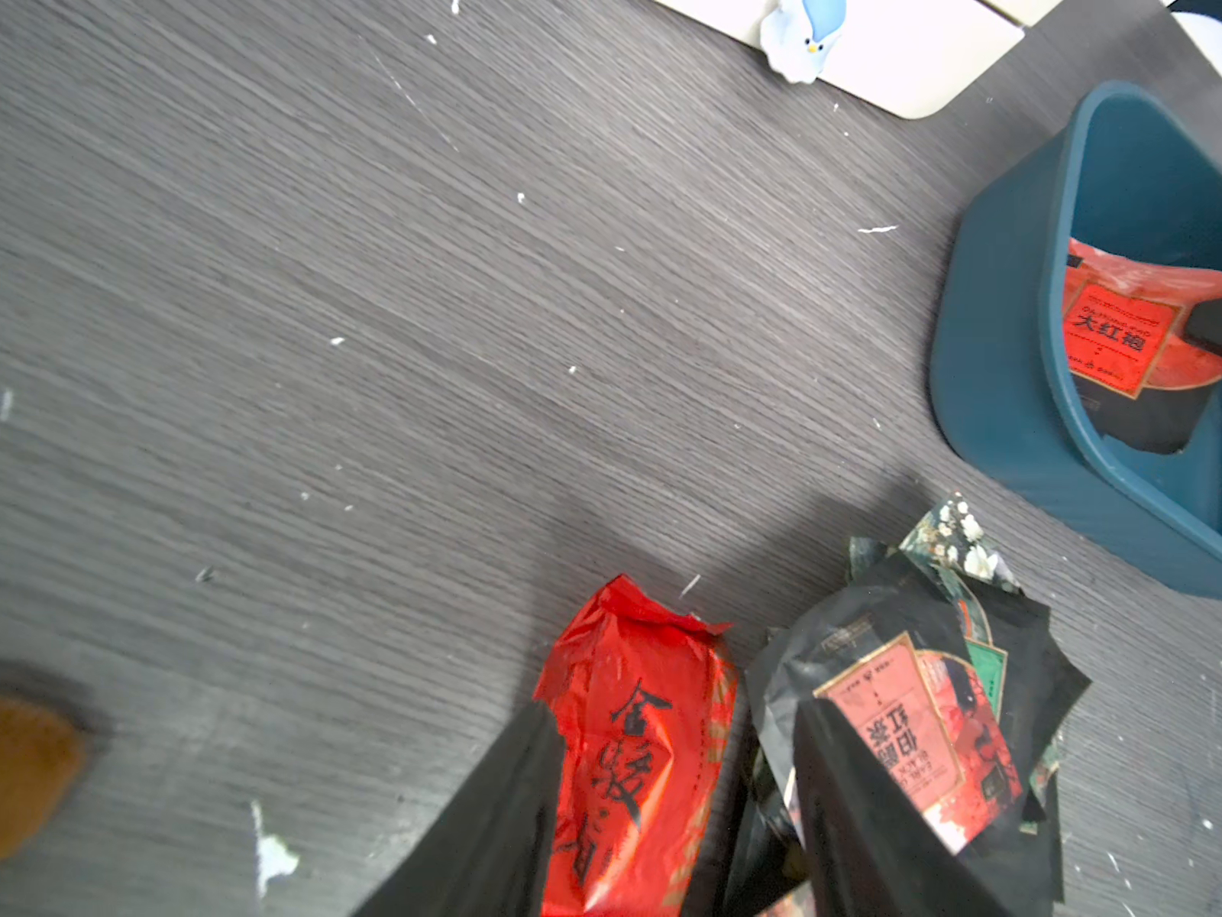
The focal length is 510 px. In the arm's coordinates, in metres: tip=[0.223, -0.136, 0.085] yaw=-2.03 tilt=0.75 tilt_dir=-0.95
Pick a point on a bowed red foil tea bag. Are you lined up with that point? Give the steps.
Bowed red foil tea bag: pixel (637, 716)
Spot straight below the gripper: (600, 681)
Offset right in the picture ≈ 0.010 m
Offset up in the picture ≈ -0.009 m
Picture right, in the arm's axes = (cos(yaw), sin(yaw)) = (cos(-2.03), sin(-2.03)) = (-0.443, -0.896)
Picture up, in the arm's axes = (-sin(yaw), cos(yaw)) = (0.896, -0.443)
Move = offset right * picture right + offset up * picture up = 0.010 * (-0.443, -0.896) + (-0.009) * (0.896, -0.443) = (-0.012, -0.005) m
New position = tip + move = (0.223, -0.136) + (-0.012, -0.005) = (0.211, -0.141) m
Length of the move = sqrt((-0.012)^2 + (-0.005)^2) = 0.013 m
Lined up (within 0.02 m)? 0.013 < 0.02, so yes
